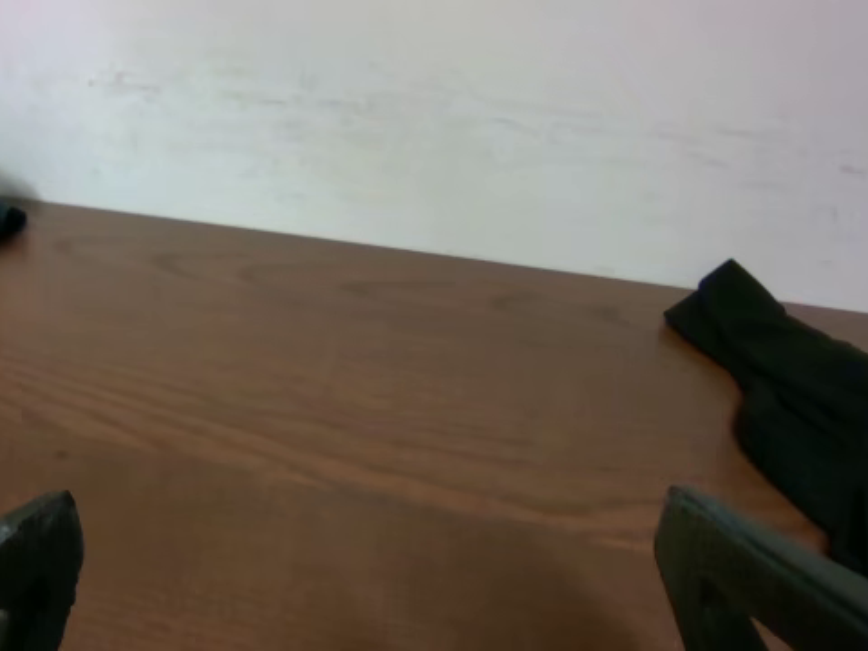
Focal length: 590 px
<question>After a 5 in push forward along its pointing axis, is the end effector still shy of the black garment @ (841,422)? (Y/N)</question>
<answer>Y</answer>
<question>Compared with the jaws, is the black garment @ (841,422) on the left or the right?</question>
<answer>I'd say right.</answer>
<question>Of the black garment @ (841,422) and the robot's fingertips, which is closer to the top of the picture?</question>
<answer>The black garment @ (841,422) is nearer the top of the picture than the robot's fingertips.</answer>
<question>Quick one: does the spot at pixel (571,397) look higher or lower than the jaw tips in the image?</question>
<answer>The spot at pixel (571,397) is higher in the image.</answer>
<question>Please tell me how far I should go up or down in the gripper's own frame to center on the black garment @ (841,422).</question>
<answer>Go 6.0 in down.</answer>
